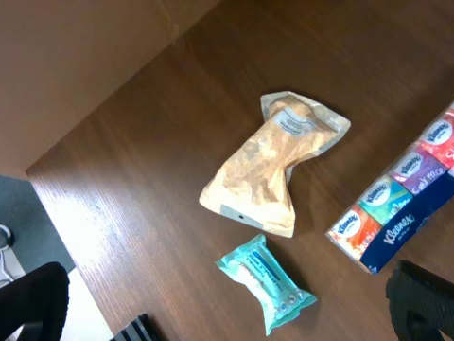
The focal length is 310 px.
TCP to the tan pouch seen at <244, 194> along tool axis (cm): 31.6
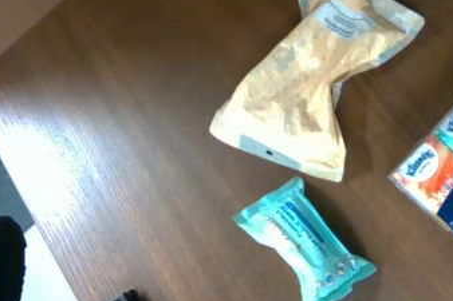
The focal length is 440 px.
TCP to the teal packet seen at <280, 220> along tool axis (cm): 24.1
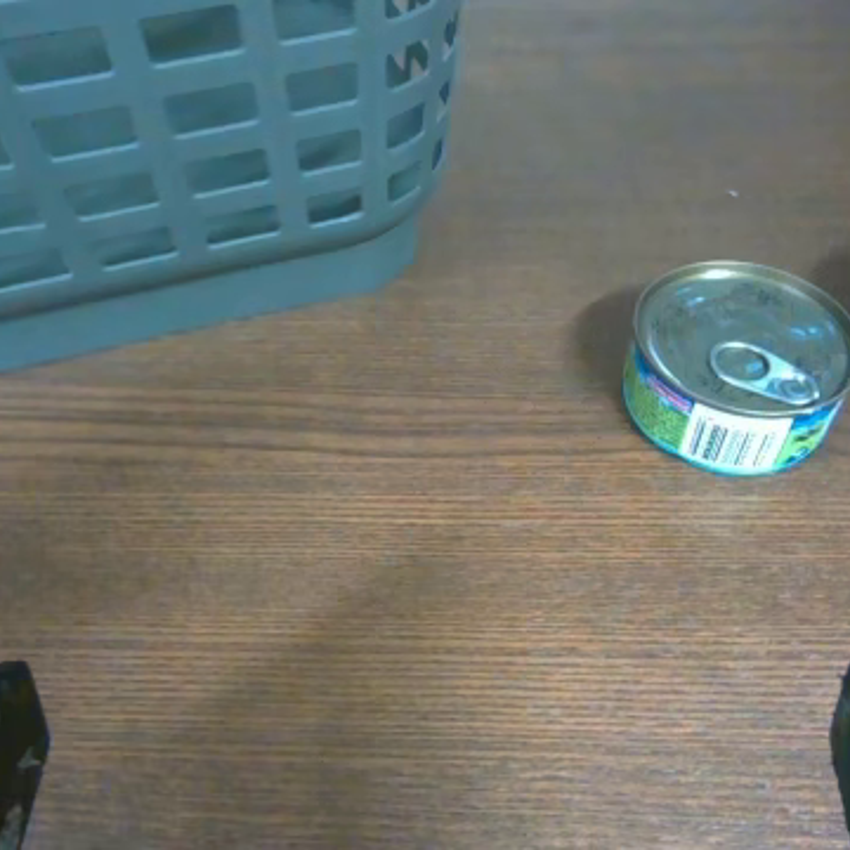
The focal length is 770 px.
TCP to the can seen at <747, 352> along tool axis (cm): 17.2
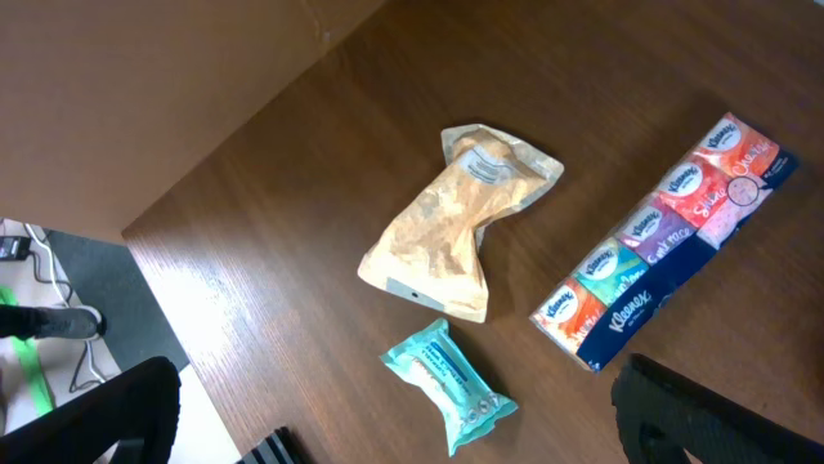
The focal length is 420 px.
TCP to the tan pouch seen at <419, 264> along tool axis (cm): 31.7
